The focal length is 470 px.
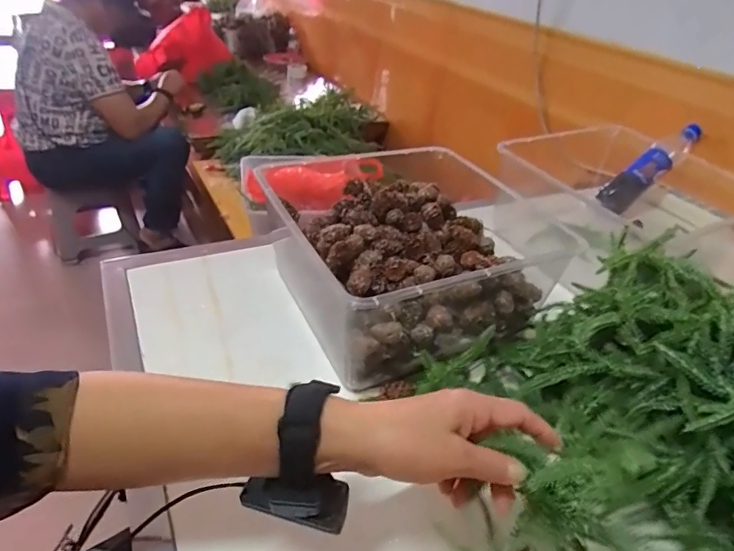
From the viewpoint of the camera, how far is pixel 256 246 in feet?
2.351

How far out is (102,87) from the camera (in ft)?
4.915

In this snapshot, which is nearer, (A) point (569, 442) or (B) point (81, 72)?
(A) point (569, 442)

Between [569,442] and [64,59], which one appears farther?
[64,59]

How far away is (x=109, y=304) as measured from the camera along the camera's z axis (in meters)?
0.650

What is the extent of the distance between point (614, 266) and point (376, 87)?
2169 millimetres

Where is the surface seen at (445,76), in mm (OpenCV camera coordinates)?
(295, -747, 1762)

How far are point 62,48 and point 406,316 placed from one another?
148.5cm

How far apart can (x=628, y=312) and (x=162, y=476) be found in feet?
1.358

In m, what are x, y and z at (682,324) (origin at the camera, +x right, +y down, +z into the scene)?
(0.281, 0.043, 0.419)

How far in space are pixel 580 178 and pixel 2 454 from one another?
38.23 inches

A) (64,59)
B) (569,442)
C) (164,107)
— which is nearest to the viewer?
(569,442)

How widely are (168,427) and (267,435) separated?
61 millimetres

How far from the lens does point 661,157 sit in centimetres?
88.0

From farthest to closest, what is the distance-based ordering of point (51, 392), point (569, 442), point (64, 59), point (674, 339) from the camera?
1. point (64, 59)
2. point (674, 339)
3. point (569, 442)
4. point (51, 392)

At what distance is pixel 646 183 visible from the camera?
0.870 metres

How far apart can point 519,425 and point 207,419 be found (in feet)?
0.693

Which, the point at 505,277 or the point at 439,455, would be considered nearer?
the point at 439,455

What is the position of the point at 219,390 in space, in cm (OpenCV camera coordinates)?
(-9.7, 7.5, 30.8)

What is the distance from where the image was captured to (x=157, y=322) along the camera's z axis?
0.666 metres

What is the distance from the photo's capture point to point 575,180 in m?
0.943

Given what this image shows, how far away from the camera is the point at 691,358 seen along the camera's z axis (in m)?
0.412

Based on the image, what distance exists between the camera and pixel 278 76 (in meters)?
2.316
